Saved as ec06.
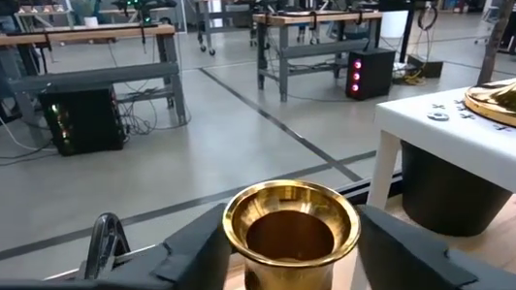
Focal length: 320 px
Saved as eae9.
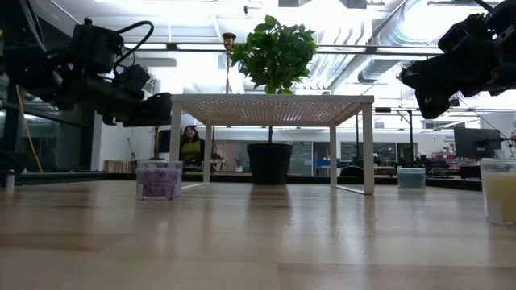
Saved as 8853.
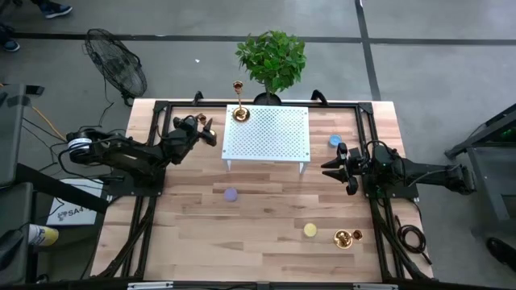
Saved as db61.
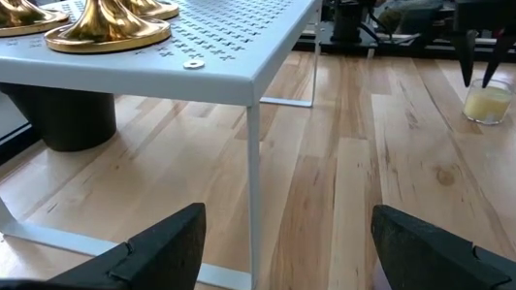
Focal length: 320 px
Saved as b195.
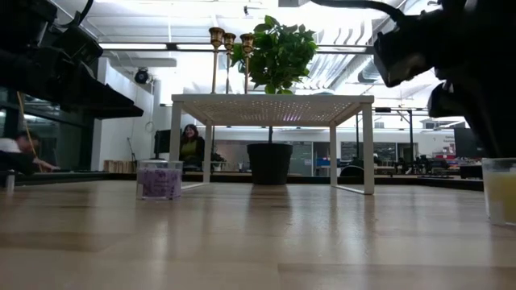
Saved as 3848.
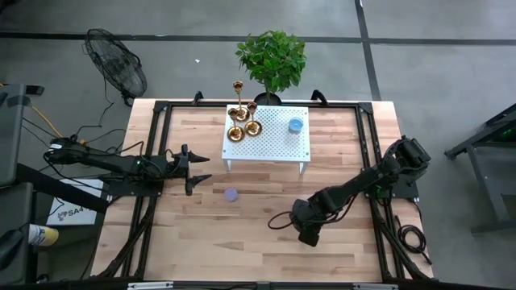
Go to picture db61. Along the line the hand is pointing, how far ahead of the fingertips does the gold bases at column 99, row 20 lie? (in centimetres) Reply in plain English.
8.6 centimetres ahead.
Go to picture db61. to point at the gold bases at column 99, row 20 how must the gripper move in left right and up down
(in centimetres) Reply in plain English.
9.9 centimetres left and 7.3 centimetres up, roughly.
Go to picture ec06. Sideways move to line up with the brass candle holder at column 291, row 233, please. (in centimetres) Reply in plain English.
I'd say 0.2 centimetres left.
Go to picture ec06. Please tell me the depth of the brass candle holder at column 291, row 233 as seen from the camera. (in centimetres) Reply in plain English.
I'd say 10.1 centimetres.
